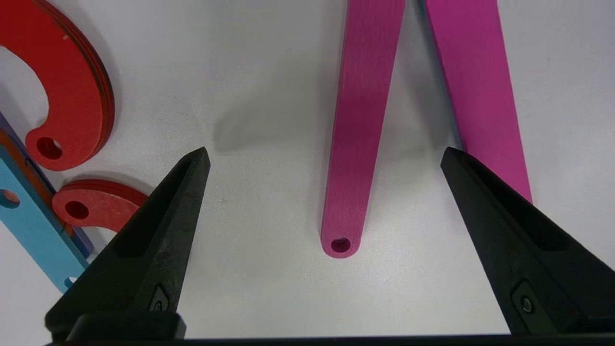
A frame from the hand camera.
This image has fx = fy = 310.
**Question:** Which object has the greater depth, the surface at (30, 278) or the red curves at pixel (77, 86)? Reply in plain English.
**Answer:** The surface at (30, 278) is the more distant one.

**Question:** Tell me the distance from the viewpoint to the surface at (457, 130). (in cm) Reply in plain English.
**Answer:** I'd say 12.6 centimetres.

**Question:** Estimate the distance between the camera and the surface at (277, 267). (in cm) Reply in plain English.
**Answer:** Roughly 15.9 centimetres from the viewpoint.

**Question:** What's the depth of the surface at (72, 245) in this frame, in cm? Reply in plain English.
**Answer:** 14.3 centimetres from the camera.

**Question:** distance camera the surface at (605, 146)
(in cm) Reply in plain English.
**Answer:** Maybe 12.8 centimetres.

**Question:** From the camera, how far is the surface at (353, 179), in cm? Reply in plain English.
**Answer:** The depth is 12.9 centimetres.

